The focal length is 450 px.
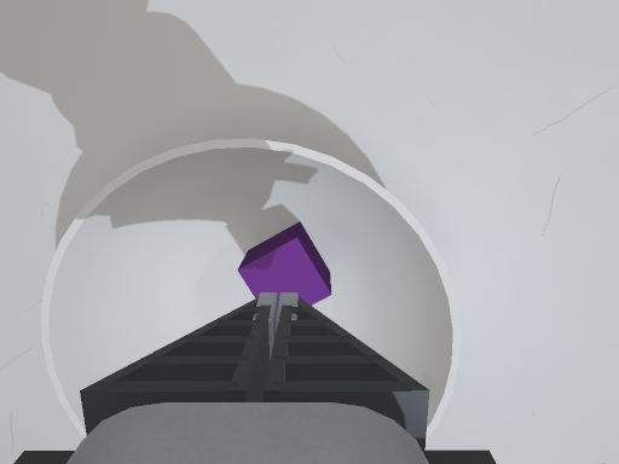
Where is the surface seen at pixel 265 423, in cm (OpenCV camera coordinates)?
(-0.7, 2.8, 6.7)

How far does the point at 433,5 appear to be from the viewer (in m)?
0.191

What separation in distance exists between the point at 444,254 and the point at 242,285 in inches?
3.88

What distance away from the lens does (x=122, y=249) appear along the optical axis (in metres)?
0.193

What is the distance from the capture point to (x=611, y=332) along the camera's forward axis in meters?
0.226

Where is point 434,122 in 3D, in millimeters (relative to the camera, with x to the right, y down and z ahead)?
(56, -49, 203)

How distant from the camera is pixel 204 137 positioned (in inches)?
8.14

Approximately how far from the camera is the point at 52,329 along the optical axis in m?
0.177

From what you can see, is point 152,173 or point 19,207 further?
point 19,207

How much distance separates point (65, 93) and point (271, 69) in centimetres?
9.3

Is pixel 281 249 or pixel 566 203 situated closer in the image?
pixel 281 249

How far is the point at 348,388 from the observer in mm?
82

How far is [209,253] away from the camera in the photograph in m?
0.216

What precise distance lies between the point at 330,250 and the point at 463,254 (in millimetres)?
64

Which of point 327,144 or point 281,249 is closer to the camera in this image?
point 281,249

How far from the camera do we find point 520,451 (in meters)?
0.244

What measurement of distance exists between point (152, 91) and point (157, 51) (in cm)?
1.7
